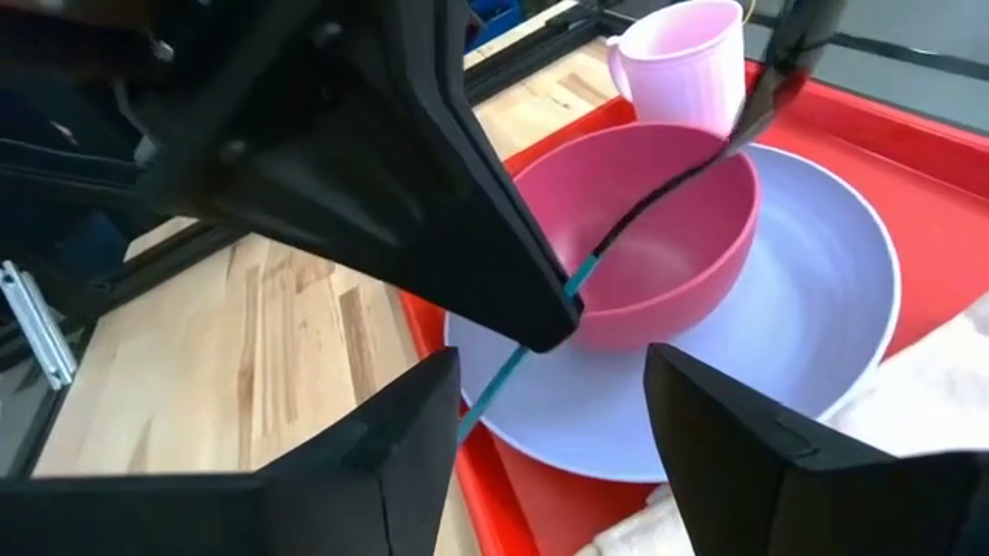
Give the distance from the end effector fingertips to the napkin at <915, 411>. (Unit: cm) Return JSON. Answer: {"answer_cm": 20.4}
